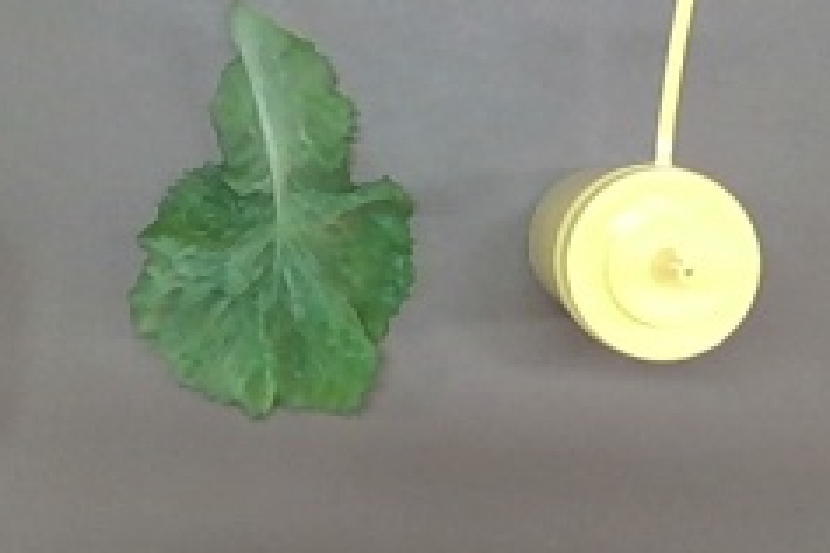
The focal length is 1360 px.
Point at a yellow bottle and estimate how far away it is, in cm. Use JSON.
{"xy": [649, 250], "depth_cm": 42.0}
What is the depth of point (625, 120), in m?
0.59
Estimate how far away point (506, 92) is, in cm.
59.1
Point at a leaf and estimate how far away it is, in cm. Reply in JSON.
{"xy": [274, 285], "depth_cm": 58.0}
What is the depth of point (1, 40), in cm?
59.3
